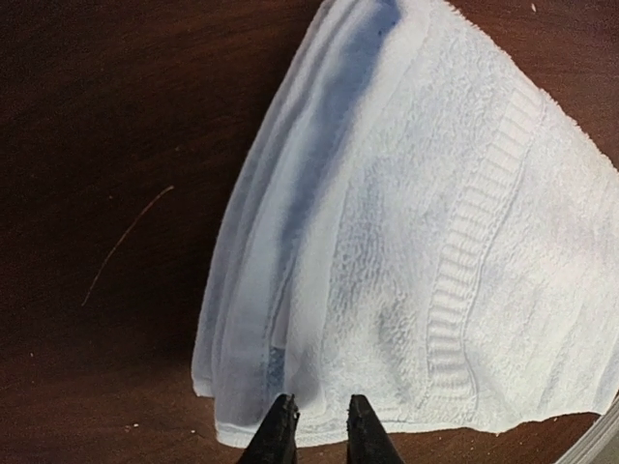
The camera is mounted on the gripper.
1. Need the camera-distance difference: the surface at (548, 23) minus the surface at (108, 187). No need to be exact.
36 millimetres
2. Need the camera-distance difference: the surface at (502, 197) minus the surface at (371, 444). No need to be exact.
56 millimetres
3. Need the camera-distance difference: the surface at (530, 130) minus the surface at (326, 126). No need to be exact.
24 millimetres
